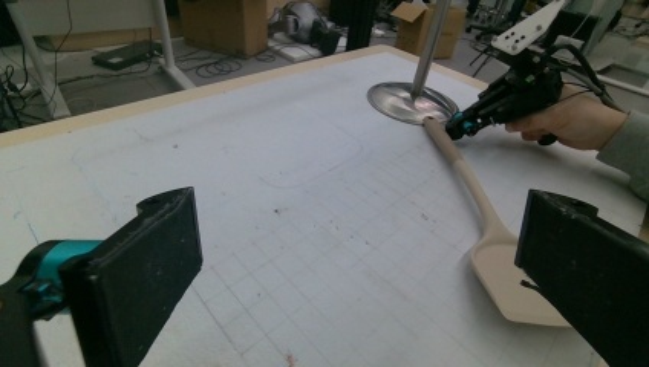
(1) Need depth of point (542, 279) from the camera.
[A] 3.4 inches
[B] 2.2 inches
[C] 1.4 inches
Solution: [A]
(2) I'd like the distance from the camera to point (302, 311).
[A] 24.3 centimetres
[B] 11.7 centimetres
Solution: [A]
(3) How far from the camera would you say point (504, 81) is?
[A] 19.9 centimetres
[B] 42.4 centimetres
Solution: [B]
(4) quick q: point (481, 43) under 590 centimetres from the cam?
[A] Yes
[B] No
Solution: [A]
